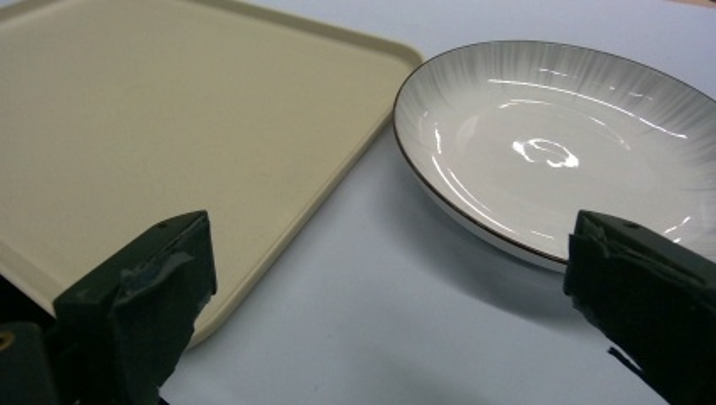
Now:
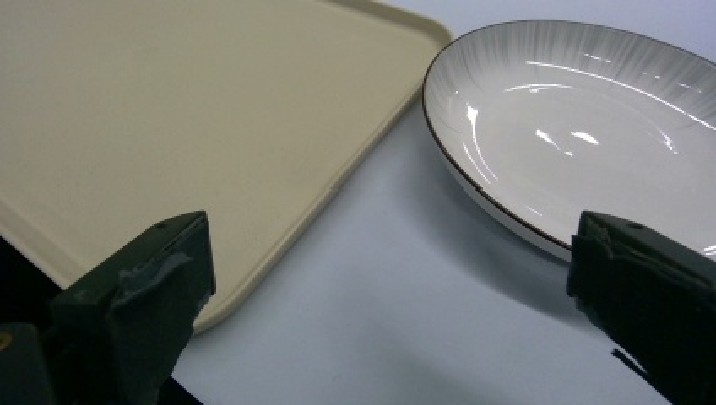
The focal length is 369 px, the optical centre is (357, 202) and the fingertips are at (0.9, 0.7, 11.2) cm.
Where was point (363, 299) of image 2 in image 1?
[345, 311]
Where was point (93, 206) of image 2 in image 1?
[83, 235]
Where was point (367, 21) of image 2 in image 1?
[342, 48]
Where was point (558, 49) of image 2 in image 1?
[522, 67]
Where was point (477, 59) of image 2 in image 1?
[446, 80]
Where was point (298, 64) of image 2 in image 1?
[277, 92]
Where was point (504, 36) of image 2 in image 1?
[471, 57]
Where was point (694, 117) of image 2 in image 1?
[652, 123]
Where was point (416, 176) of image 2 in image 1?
[391, 192]
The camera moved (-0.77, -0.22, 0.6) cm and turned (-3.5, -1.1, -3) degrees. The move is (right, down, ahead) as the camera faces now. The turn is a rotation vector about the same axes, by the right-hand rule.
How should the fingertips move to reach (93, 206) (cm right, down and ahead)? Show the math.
Match in image 1: (83, 235)
Lens distortion: small
With the camera's turn undone = (83, 235) rotated by (3.5, 1.1, 3) degrees = (94, 198)
Shift in y = 198 − 206 = -8 px, too small to triangulate
Depth by eye ≈ 17.6 cm
Right of the camera = (x − centre x) × depth / focal length = (93 − 357) × 17.6 / 369 = -12.6 cm
Down from the camera = (y − centre y) × depth / focal length = (206 − 202) × 17.6 / 369 = 0.2 cm
Offset = (right, down, depth) − fingertips = (-12.6, 0.2, 17.6) − (0.9, 0.7, 11.2) = (-13.5, -0.5, 6.4) cm
Between the fingers? no
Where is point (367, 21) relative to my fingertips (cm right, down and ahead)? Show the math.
Match in image 1: (342, 48)
Lens distortion: small
With the camera's turn undone = (342, 48) rotated by (3.5, 1.1, 3) degrees = (358, 20)
Shift in x = 358 − 367 = -9 px, too small to triangulate
Depth by eye ≈ 28.4 cm
Right of the camera ≈ 0.8 cm
Down from the camera ≈ -14.1 cm
Offset = (right, down, depth) − fingertips = (0.8, -14.1, 28.4) − (0.9, 0.7, 11.2) = (-0.1, -14.8, 17.2) cm
Between the fingers? no
